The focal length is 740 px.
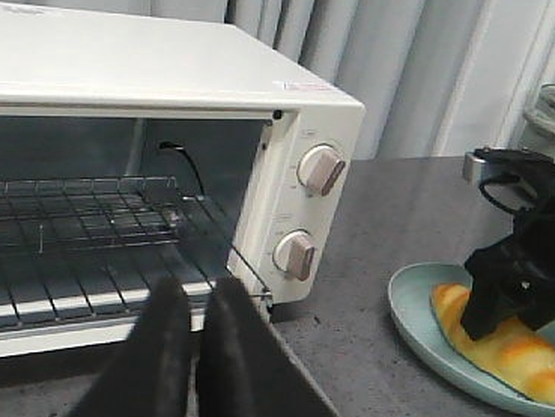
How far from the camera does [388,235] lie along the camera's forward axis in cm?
84.3

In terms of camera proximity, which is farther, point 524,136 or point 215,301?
point 524,136

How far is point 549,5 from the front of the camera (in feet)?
3.647

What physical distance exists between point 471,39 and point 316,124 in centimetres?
63.1

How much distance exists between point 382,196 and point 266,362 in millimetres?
859

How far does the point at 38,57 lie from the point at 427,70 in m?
0.717

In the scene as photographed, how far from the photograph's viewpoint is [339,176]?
1.865 ft

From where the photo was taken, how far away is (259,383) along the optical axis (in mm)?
84

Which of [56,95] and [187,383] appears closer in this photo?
[187,383]

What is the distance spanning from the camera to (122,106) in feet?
1.452

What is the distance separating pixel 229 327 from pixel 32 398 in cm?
42.9

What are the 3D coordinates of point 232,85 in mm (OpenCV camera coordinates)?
(-31, -86, 515)

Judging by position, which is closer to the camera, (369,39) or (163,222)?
(163,222)

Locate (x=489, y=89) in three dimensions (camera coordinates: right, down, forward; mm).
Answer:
(319, -181, 1151)

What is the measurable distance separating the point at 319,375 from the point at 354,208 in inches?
12.70

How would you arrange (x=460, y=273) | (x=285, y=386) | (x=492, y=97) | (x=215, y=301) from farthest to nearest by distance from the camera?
(x=492, y=97) > (x=460, y=273) > (x=215, y=301) > (x=285, y=386)

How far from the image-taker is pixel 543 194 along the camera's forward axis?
59.9cm

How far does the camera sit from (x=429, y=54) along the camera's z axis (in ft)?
3.469

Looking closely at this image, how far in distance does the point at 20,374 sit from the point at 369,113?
66.2 centimetres

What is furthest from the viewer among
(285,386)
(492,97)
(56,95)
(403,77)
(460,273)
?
(492,97)

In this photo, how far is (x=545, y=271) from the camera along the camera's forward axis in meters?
0.597

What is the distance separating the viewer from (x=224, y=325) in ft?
0.317

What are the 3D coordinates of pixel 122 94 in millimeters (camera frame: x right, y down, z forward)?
(-94, -69, 442)
